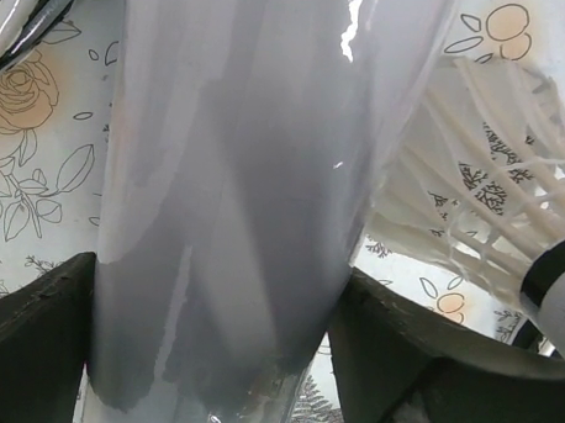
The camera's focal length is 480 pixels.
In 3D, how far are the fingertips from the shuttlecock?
8.0 cm
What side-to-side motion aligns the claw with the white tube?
1.4 cm to the right
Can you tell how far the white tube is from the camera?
8.0 cm
